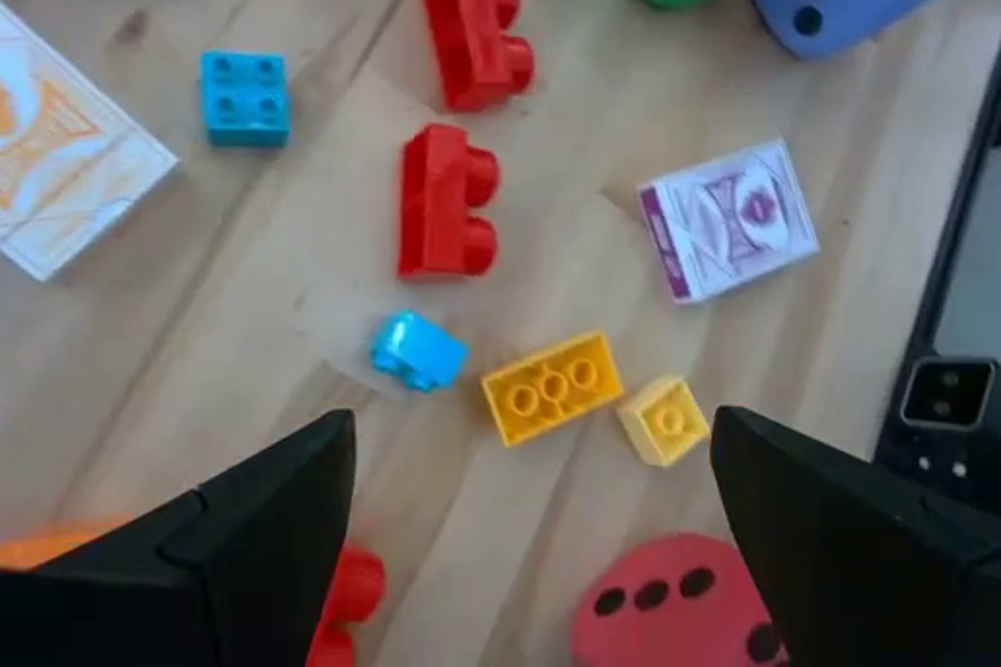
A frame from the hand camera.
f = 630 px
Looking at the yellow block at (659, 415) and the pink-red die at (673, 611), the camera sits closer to the pink-red die.
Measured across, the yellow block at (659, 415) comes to 3.7 cm.
